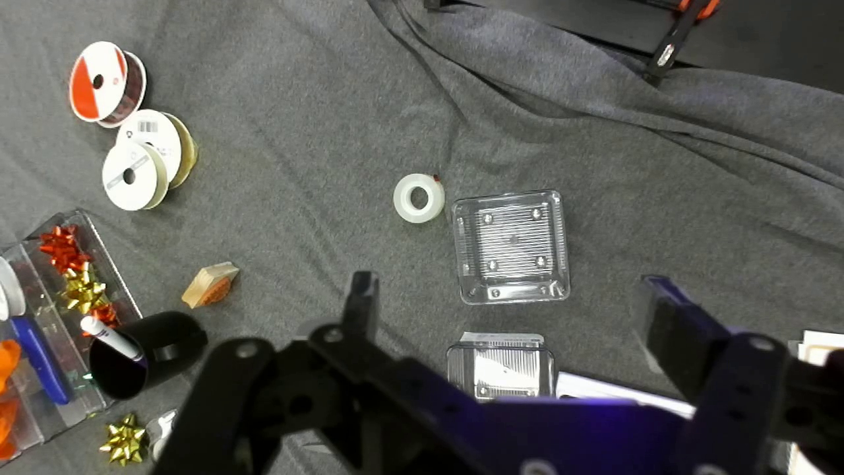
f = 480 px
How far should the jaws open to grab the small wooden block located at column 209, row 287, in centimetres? about 6.5 cm
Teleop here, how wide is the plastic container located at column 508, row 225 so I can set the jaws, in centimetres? about 11.4 cm
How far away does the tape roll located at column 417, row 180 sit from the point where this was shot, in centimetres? about 52.1 cm
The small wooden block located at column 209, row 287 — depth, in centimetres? about 56.9 cm
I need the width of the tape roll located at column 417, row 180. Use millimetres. about 56 mm
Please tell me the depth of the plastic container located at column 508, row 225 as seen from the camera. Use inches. about 19.7 in
